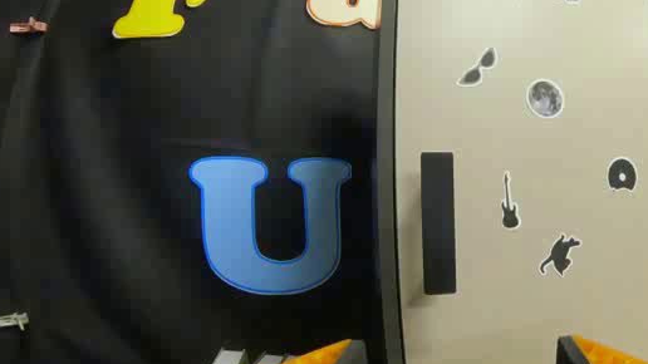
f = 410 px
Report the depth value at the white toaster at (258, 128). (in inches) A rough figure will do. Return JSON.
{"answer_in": null}
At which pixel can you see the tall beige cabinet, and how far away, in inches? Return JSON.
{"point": [539, 200], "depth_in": 15}
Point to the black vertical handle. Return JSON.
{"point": [440, 222]}
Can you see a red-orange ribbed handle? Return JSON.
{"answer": false}
